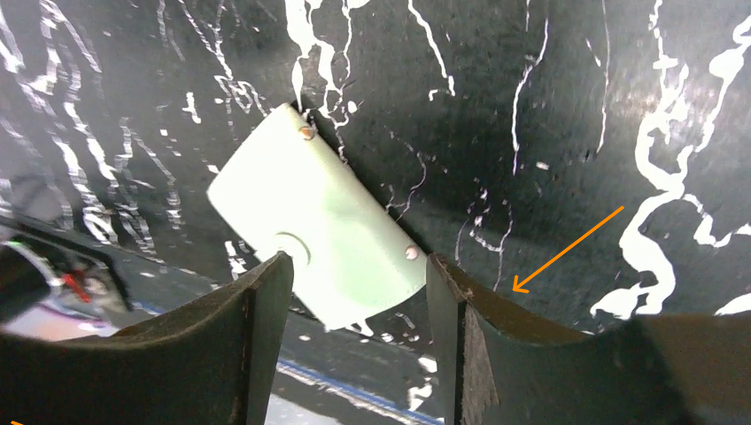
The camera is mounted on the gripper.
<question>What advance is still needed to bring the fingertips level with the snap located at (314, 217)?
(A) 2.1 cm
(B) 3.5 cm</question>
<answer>B</answer>
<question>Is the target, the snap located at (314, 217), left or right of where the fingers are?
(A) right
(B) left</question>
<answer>B</answer>
